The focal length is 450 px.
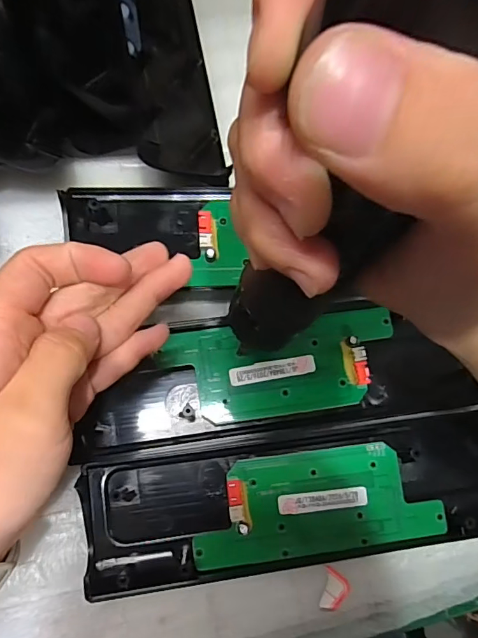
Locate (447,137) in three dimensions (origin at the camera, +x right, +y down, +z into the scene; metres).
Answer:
(0.030, -0.025, 0.068)

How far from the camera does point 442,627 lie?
0.916m

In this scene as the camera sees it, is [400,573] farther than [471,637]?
No

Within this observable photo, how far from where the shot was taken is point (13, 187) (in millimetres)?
285

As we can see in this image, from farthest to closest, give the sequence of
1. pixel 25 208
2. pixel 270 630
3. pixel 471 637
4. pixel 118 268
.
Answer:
1. pixel 471 637
2. pixel 25 208
3. pixel 270 630
4. pixel 118 268

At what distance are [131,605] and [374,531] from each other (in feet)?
0.448

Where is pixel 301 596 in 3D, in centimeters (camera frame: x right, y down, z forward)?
(3.5, 15.5, 22.6)

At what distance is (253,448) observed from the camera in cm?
24.6

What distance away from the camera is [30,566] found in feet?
0.719

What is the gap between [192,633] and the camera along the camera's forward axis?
21.8 cm

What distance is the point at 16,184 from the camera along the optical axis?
11.24 inches

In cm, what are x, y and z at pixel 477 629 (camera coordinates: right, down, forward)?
(52.3, 67.8, 87.1)

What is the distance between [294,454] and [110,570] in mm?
114

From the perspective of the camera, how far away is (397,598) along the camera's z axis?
9.12 inches

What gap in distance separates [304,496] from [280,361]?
0.077 m

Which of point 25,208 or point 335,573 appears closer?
point 335,573

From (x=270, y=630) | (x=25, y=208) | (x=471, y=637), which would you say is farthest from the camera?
(x=471, y=637)

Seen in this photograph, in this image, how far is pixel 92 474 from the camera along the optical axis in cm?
23.1

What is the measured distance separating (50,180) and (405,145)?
0.865ft

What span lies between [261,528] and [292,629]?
6.2 cm

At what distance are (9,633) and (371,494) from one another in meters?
0.201

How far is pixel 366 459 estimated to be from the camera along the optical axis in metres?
0.239
